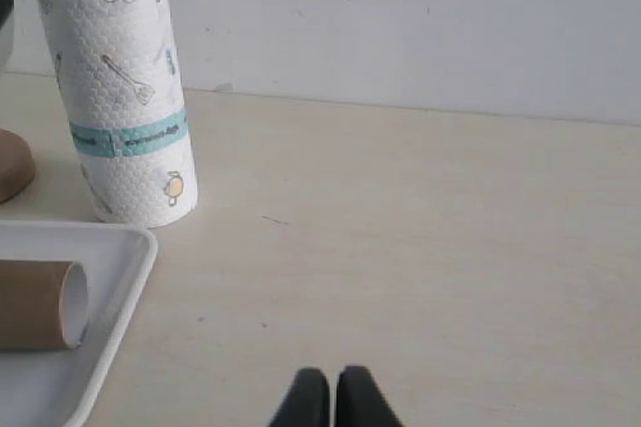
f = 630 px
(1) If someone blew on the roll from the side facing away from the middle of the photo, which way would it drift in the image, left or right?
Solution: Right.
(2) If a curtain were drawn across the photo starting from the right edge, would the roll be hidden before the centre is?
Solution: No.
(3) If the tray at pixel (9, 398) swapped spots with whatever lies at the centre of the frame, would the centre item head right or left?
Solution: Left.
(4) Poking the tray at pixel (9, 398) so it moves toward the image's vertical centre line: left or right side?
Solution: Left.
